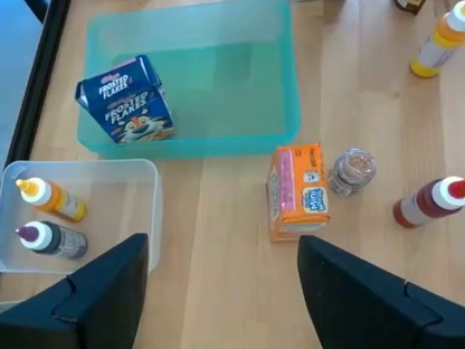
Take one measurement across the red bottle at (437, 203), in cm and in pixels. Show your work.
Actual size ≈ 3.4 cm
Endpoints: (430, 183), (442, 216)
Size in pixels = √((442 - 430)² + (216 - 183)²) = 35 px
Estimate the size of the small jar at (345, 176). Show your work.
Actual size ≈ 5.9 cm
Endpoints: (332, 190), (369, 153)
Size in pixels = √((369 - 332)² + (190 - 153)²) = 52 px
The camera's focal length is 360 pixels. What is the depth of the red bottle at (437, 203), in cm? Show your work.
Distance = focal length × actual size / size in pixels = 360 × 3.4 / 35 = 35.0 cm
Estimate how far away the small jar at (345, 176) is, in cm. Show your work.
Distance = focal length × actual size / size in pixels = 360 × 5.9 / 52 = 40.8 cm
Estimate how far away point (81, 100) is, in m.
0.37
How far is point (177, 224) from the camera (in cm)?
44.1
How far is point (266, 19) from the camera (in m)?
0.46
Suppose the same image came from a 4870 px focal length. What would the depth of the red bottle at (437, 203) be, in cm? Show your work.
Distance = focal length × actual size / size in pixels = 4870 × 3.4 / 35 = 473.1 cm
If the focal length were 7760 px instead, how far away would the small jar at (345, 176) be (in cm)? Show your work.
Distance = focal length × actual size / size in pixels = 7760 × 5.9 / 52 = 880.5 cm
